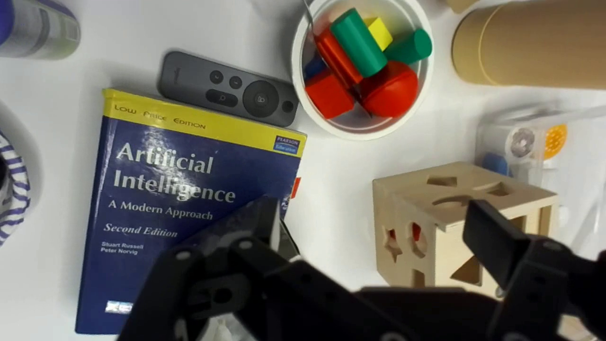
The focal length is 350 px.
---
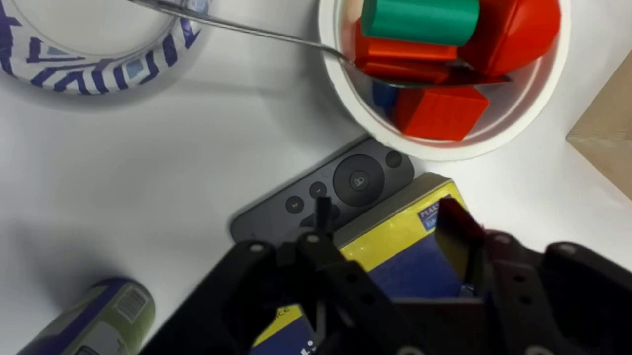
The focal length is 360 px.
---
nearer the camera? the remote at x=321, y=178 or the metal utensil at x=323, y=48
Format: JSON {"result": "metal utensil"}
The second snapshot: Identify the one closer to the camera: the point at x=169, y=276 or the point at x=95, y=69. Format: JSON {"result": "point at x=95, y=69"}
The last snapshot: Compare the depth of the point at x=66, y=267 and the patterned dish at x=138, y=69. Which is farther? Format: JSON {"result": "point at x=66, y=267"}
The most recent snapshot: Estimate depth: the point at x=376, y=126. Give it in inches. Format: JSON {"result_in": 8.2}
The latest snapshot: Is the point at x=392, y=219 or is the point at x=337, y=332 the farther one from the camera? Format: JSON {"result": "point at x=392, y=219"}
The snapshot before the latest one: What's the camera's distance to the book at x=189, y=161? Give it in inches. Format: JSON {"result_in": 13.0}
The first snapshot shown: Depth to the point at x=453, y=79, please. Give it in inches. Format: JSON {"result_in": 17.6}
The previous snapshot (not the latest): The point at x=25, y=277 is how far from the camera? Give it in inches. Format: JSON {"result_in": 14.1}
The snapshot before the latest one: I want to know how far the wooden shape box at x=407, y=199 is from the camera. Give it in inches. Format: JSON {"result_in": 15.1}
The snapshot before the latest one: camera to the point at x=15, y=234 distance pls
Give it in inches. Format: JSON {"result_in": 13.5}
